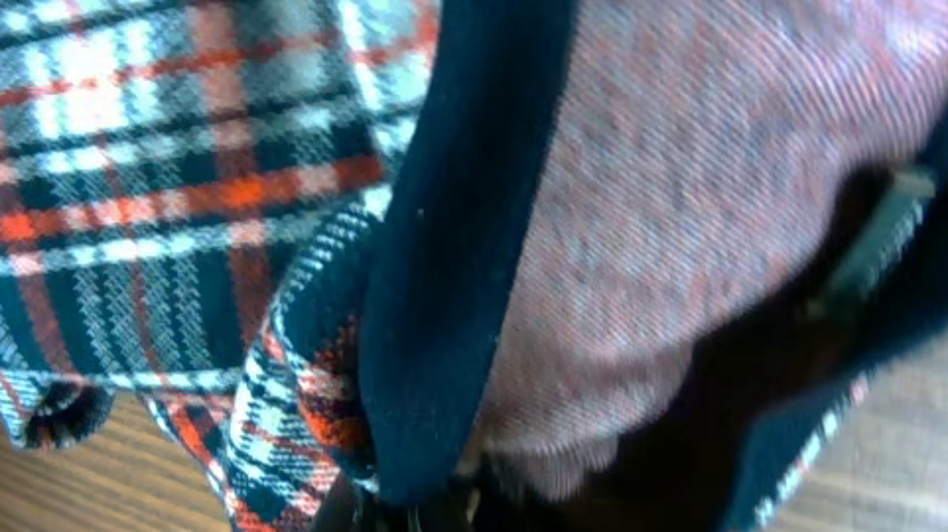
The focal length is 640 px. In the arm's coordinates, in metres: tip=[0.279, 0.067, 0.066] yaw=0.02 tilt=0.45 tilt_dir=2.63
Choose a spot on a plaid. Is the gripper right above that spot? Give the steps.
Plaid: at (99, 89)
Spot straight below the gripper: (496, 367)
Error right in the image ≈ -0.090 m
Error up in the image ≈ 0.062 m
Image right, in the arm's axes = (cos(yaw), sin(yaw)) = (cos(0.02), sin(0.02)) = (1.000, 0.020)
Image up, in the arm's axes = (-sin(yaw), cos(yaw)) = (-0.020, 1.000)
Move = error right × image right + error up × image up = -0.090 × (1.000, 0.020) + 0.062 × (-0.020, 1.000) = (-0.091, 0.060) m
Target = tip + move = (0.279, 0.067) + (-0.091, 0.060) = (0.188, 0.127) m
Distance to move = √((-0.091)² + 0.060²) = 0.109 m
Lined up (within 0.02 m)? 0.109 ≥ 0.02, so no
